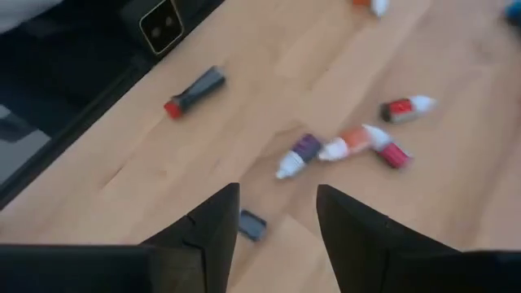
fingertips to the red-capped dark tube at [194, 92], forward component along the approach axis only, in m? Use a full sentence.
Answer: Only counting the approach direction, the red-capped dark tube at [194, 92] is forward of the fingertip plane by 0.157 metres.
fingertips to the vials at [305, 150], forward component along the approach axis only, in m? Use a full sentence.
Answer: Looking down the gripper's axis, the fingertips are behind the vials at [305, 150] by 0.117 metres.
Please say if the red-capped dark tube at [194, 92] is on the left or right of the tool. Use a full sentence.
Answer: Compared with the jaws, the red-capped dark tube at [194, 92] is off to the left.
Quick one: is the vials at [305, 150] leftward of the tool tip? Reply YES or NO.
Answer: NO
